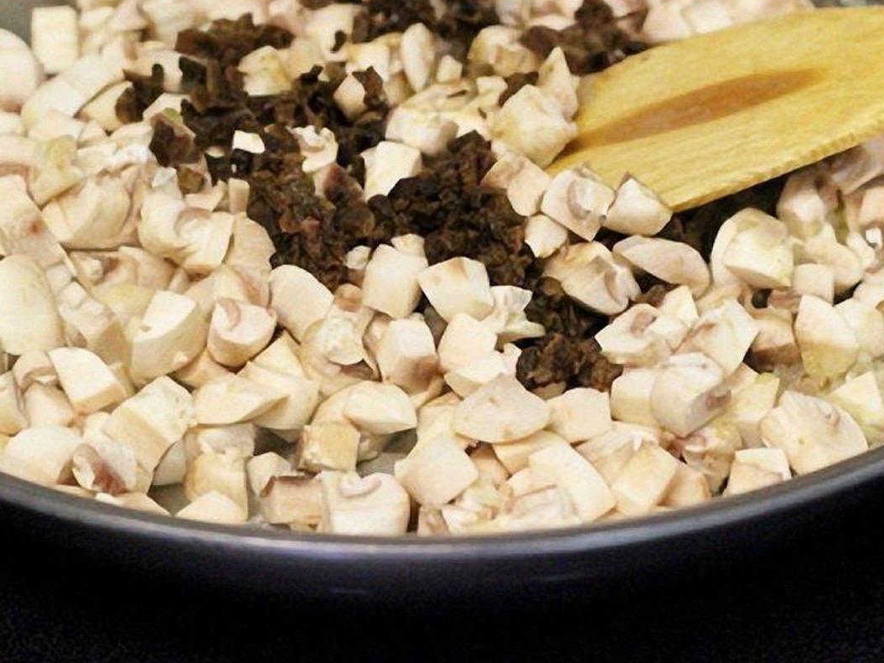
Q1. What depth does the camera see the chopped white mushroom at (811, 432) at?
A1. about 0.400 m

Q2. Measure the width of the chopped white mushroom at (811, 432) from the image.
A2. about 0.014 m

